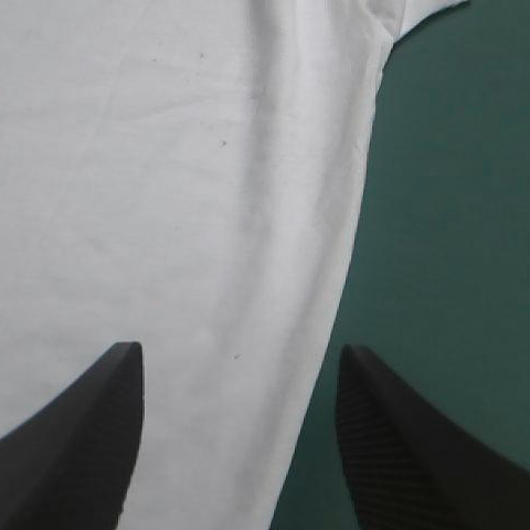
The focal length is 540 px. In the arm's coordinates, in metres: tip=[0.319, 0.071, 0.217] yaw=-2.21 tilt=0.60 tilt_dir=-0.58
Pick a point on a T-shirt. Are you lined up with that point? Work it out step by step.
T-shirt: pixel (110, 171)
Where the gripper would land if it went straight down: (245, 375)
Error right in the image: about -0.071 m
Error up in the image: about 0.102 m
Image right, in the arm's axes = (cos(yaw), sin(yaw)) = (cos(-2.21), sin(-2.21)) = (-0.597, -0.803)
Image up, in the arm's axes = (-sin(yaw), cos(yaw)) = (0.803, -0.597)
Move = error right * image right + error up * image up = -0.071 * (-0.597, -0.803) + 0.102 * (0.803, -0.597) = (0.124, -0.004) m
Target = tip + move = (0.319, 0.071) + (0.124, -0.004) = (0.443, 0.067) m
Length of the move = sqrt(0.124^2 + (-0.004)^2) = 0.124 m
Lined up (within 0.02 m)? 0.124 >= 0.02, so no
